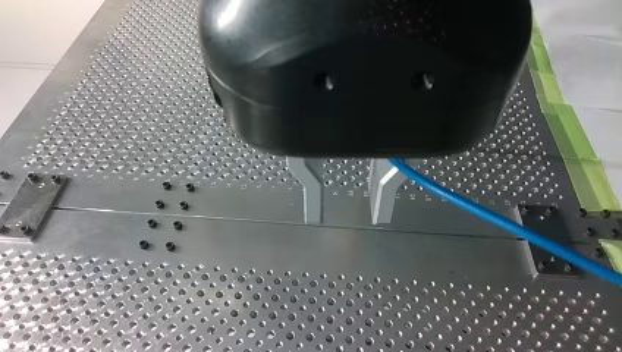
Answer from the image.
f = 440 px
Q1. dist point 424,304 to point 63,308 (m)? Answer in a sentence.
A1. They're about 0.378m apart.

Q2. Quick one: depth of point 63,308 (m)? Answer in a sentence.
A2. Its depth is about 0.465m.

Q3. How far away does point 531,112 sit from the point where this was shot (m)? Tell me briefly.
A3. Around 0.688m.

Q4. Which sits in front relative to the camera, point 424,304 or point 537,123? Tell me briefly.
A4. Going with point 424,304.

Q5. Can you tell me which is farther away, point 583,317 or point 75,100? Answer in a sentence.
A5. Point 75,100 is further away.

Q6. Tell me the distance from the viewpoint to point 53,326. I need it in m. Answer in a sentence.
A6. The depth is 0.452m.

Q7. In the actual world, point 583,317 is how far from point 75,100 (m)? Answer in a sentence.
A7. I'd say 0.735m.

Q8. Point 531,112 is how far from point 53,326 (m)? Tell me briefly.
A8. Around 0.692m, point to point.

